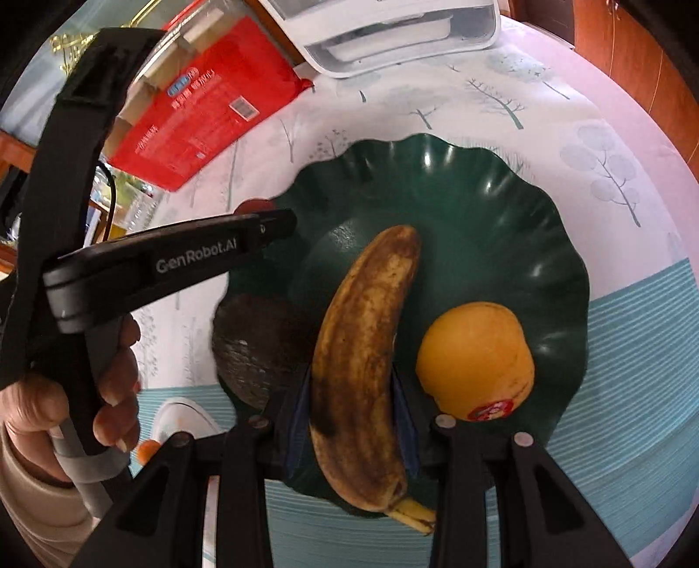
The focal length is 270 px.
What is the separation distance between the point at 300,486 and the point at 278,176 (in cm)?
26.7

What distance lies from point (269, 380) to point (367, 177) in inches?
5.82

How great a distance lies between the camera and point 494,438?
6.7 centimetres

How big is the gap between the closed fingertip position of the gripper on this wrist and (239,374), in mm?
65

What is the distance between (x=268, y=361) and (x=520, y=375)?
11.8 cm

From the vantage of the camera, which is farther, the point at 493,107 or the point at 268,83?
the point at 268,83

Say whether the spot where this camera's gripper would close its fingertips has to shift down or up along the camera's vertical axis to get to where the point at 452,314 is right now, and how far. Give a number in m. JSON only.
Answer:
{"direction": "up", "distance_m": 0.031}

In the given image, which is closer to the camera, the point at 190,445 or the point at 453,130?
the point at 190,445

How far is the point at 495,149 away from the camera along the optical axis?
0.516 ft

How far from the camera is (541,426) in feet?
0.299

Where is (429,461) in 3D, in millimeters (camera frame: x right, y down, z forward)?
(22, 44, 61)

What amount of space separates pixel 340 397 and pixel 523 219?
13.1 cm

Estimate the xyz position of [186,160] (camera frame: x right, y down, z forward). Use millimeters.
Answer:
(-248, -212, 307)

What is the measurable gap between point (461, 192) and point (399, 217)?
0.043 meters

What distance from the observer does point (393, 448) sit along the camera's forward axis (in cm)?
9.5

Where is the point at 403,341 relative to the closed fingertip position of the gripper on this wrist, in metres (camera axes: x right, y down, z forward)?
(0.029, -0.014, 0.018)

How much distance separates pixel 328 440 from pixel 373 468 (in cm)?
2.1

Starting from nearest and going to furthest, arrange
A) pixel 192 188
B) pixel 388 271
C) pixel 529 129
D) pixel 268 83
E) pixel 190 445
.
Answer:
pixel 190 445 < pixel 388 271 < pixel 529 129 < pixel 268 83 < pixel 192 188

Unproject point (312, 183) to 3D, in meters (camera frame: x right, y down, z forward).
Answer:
(-0.029, -0.089, 0.189)

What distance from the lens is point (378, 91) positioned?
22.4cm

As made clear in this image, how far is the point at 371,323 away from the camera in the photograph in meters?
0.110

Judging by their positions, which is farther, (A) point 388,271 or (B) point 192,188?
(B) point 192,188

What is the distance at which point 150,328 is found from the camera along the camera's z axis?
28.9cm

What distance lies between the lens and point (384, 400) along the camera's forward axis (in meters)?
0.101

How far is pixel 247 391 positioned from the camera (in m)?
0.141

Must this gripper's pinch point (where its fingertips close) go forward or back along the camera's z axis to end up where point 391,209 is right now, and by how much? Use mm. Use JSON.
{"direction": "forward", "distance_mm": 40}

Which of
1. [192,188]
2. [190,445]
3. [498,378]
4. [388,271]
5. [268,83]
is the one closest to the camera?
[190,445]
